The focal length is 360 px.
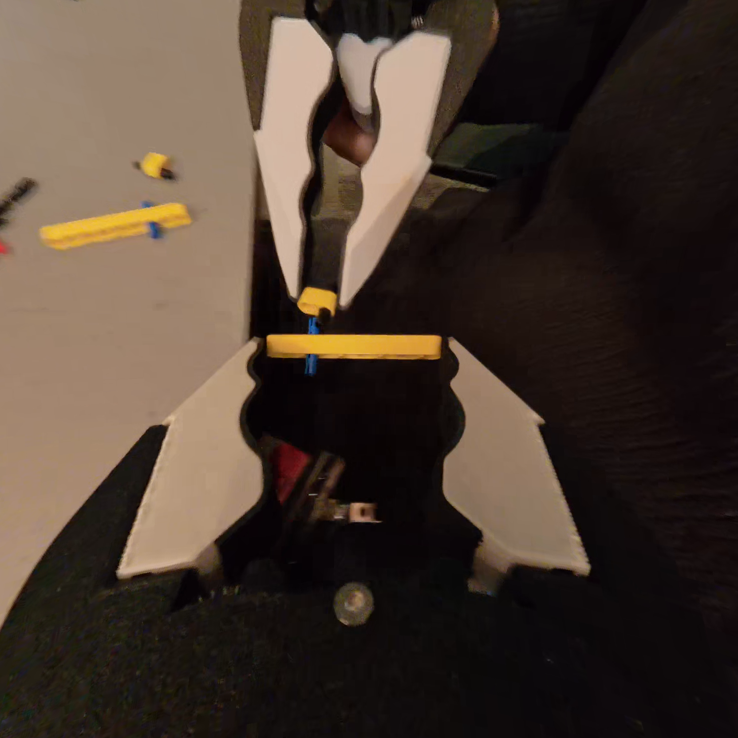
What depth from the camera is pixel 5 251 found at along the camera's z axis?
18.0 cm

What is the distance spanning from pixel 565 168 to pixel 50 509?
30.3cm

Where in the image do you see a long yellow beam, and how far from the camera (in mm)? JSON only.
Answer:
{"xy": [353, 346], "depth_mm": 141}

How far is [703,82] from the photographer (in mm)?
153

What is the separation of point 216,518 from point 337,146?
0.192m

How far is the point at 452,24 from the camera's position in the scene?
0.131 m

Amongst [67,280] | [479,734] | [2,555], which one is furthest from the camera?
[67,280]

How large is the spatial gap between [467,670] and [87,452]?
0.169 metres

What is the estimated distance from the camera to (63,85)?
0.233 metres

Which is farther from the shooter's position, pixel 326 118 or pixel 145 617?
pixel 326 118

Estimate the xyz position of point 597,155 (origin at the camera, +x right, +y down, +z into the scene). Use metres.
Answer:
(0.116, -0.109, 0.191)

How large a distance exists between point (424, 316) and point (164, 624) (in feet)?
0.714

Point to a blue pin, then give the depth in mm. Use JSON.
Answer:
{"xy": [312, 367], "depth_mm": 148}

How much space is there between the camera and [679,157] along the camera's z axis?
0.515 ft

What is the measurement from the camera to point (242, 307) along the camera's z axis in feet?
0.610

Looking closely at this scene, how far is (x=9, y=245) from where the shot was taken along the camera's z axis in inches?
7.18

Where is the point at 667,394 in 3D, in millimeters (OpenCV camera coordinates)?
(112, 10, 140)

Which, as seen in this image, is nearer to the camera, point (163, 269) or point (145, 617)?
point (145, 617)

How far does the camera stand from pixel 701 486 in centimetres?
12.5
